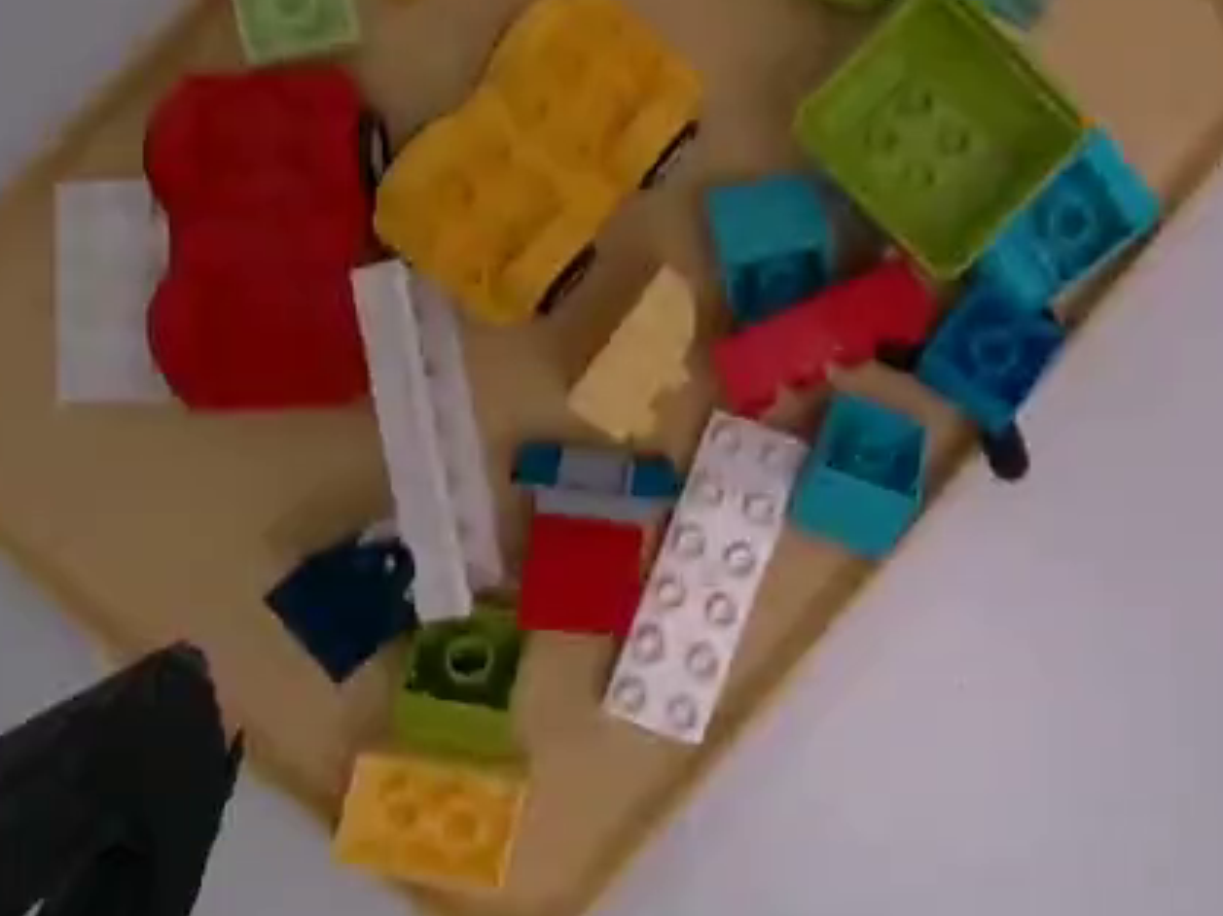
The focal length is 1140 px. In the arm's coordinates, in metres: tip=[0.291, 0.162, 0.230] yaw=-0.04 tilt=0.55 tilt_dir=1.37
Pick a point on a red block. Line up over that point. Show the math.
Red block: at (585, 564)
Going straight down, the gripper lands at: (696, 481)
Error right in the picture: about -0.032 m
Error up in the picture: about -0.023 m
Picture right, in the arm's axes = (cos(yaw), sin(yaw)) = (cos(-0.04), sin(-0.04)) = (0.999, -0.040)
Picture up, in the arm's axes = (-sin(yaw), cos(yaw)) = (0.040, 0.999)
Move = error right * picture right + error up * picture up = -0.032 * (0.999, -0.040) + (-0.023) * (0.040, 0.999) = (-0.033, -0.022) m
New position = tip + move = (0.291, 0.162) + (-0.033, -0.022) = (0.258, 0.140) m
Distance to move = sqrt((-0.033)^2 + (-0.022)^2) = 0.040 m
Lined up already (within 0.02 m)? 0.040 >= 0.02, so no
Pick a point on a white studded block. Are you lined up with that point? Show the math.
White studded block: at (728, 514)
Going straight down, the gripper lands at: (696, 481)
Error right in the picture: about 0.009 m
Error up in the picture: about -0.011 m
Picture right, in the arm's axes = (cos(yaw), sin(yaw)) = (cos(-0.04), sin(-0.04)) = (0.999, -0.040)
Picture up, in the arm's axes = (-sin(yaw), cos(yaw)) = (0.040, 0.999)
Move = error right * picture right + error up * picture up = 0.009 * (0.999, -0.040) + (-0.011) * (0.040, 0.999) = (0.009, -0.011) m
New position = tip + move = (0.291, 0.162) + (0.009, -0.011) = (0.300, 0.151) m
Distance to move = sqrt(0.009^2 + (-0.011)^2) = 0.014 m
Lined up (within 0.02 m)? 0.014 < 0.02, so yes
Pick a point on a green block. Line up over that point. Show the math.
Green block: at (293, 1)
Going straight down, the gripper lands at: (696, 481)
Error right in the picture: about -0.118 m
Error up in the picture: about 0.139 m
Picture right, in the arm's axes = (cos(yaw), sin(yaw)) = (cos(-0.04), sin(-0.04)) = (0.999, -0.040)
Picture up, in the arm's axes = (-sin(yaw), cos(yaw)) = (0.040, 0.999)
Move = error right * picture right + error up * picture up = -0.118 * (0.999, -0.040) + 0.139 * (0.040, 0.999) = (-0.112, 0.144) m
New position = tip + move = (0.291, 0.162) + (-0.112, 0.144) = (0.179, 0.306) m
Distance to move = sqrt((-0.112)^2 + 0.144^2) = 0.182 m
Lined up already (within 0.02 m)? 0.182 >= 0.02, so no
